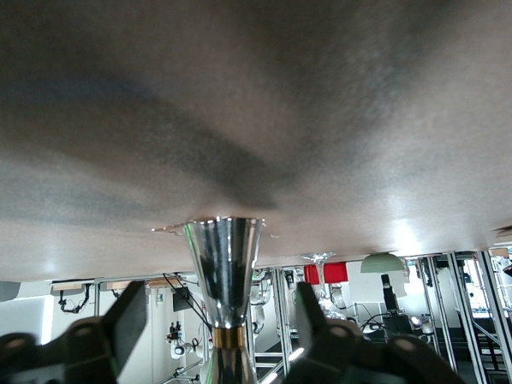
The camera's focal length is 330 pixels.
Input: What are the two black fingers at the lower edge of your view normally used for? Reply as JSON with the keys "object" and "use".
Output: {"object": "gripper fingers", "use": "grasping and holding objects"}
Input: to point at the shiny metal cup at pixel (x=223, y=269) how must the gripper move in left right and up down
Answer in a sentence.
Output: You'd go 0.3cm to the right and 2.4cm up.
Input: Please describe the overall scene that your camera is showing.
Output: The view appears upside down, with a plain brownish-grey surface filling the upper part of the picture. A shiny double-ended metal cup with a gold-coloured band is near the middle, between two black gripper fingers. Behind it is a bright room with metal frames, cables and other equipment.
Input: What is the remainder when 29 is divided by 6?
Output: The remainder is 5.
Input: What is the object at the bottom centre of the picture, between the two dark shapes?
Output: It is a shiny metal jigger, a double-ended measuring cup with a gold-coloured band.
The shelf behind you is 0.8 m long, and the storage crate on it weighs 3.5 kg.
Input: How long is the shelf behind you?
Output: The shelf behind you is 0.8 m long.
